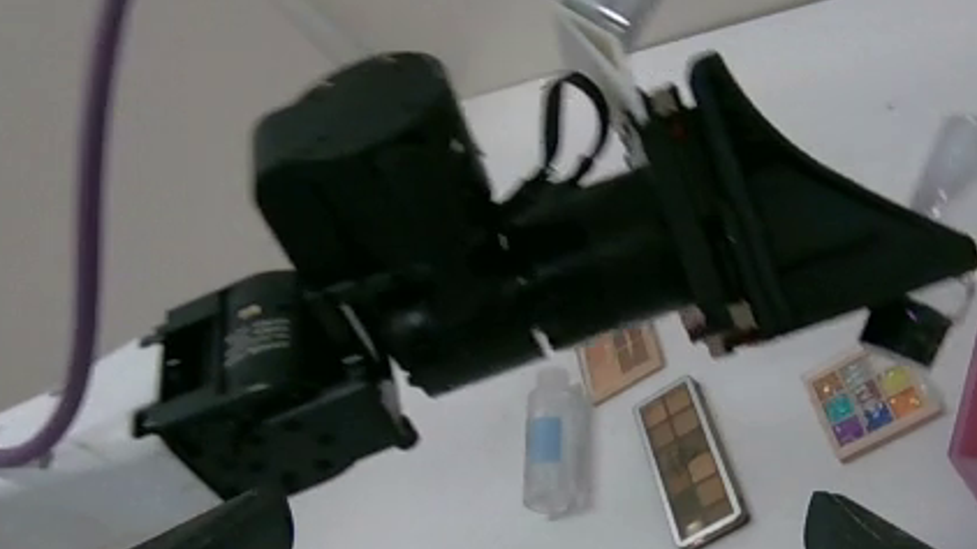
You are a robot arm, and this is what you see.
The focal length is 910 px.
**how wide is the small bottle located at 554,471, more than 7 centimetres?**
nope

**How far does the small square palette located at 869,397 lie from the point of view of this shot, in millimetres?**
585 millimetres

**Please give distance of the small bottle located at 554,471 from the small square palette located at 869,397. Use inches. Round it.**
9 inches

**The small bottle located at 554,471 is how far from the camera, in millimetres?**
674 millimetres

